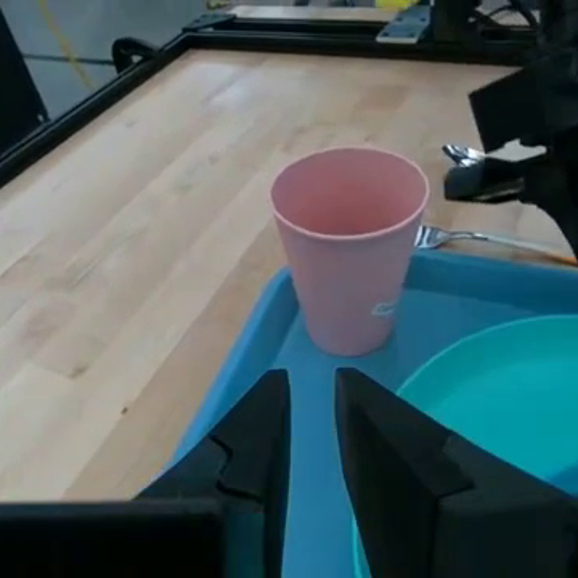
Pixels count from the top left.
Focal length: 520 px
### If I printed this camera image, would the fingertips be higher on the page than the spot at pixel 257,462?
yes

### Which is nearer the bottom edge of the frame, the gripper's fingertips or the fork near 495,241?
the gripper's fingertips

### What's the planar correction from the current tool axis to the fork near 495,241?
right: 6.4 inches; down: 1.5 inches

